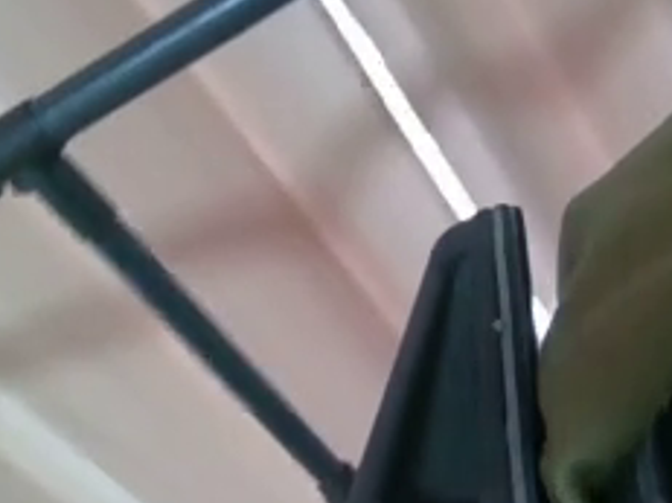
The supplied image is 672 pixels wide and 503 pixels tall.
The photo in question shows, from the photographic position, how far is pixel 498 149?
0.707m

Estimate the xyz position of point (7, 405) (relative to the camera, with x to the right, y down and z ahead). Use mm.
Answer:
(-261, 124, 803)

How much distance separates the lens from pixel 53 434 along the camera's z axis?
0.823 m

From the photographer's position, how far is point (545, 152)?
29.39 inches

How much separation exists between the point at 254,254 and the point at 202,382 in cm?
14.5

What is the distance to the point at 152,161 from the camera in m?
0.722

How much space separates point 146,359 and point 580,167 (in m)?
0.397

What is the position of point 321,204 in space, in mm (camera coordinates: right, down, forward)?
(-11, -38, 778)

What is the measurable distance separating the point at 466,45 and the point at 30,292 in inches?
15.13

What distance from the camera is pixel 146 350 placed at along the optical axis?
828 millimetres

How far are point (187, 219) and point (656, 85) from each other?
38.0 centimetres

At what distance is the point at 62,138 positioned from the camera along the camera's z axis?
17.17 inches

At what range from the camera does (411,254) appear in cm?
79.0

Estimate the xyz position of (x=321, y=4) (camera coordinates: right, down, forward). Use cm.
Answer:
(-0.9, -16.4, 64.4)

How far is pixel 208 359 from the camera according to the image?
501 mm

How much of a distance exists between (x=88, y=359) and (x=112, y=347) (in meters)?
0.020

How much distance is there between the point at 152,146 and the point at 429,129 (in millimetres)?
201

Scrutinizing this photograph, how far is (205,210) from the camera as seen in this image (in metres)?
0.752
